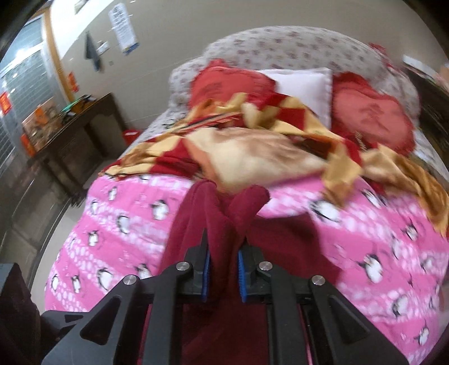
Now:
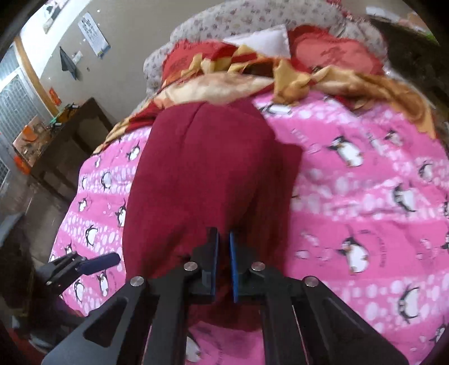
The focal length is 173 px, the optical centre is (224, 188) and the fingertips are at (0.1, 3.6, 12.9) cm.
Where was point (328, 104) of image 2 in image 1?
[369, 205]
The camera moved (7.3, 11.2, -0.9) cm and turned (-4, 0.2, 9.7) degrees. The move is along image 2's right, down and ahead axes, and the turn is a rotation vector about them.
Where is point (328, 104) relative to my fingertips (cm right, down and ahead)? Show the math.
In image 1: (369, 205)
Lens distortion: too large to triangulate
Estimated depth ≈ 22.6 cm
Right of the camera ≈ 17.3 cm
Down from the camera ≈ -14.1 cm
Offset = (right, down, depth) − fingertips = (17.3, -14.1, 22.6) − (0.1, 3.6, 12.9) = (17.2, -17.7, 9.7) cm
Between the fingers? no
